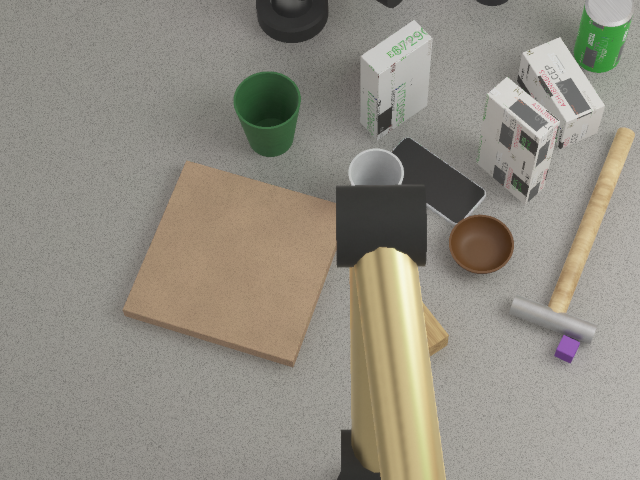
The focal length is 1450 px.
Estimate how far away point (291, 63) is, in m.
2.061
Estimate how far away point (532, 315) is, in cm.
185.7
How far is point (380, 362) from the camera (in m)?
1.319
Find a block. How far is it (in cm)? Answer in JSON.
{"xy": [567, 349], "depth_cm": 183.5}
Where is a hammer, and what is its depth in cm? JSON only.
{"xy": [579, 253], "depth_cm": 189.1}
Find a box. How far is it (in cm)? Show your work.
Pixel: (561, 90)
Endpoints: (532, 48), (588, 136)
Size in the image = √((588 − 532)² + (136 − 48)²) = 104 px
Physical size ≈ 14.3 cm
Depth = focal length × physical size / size in the image = 1450 × 14.3 / 104 = 199.4 cm
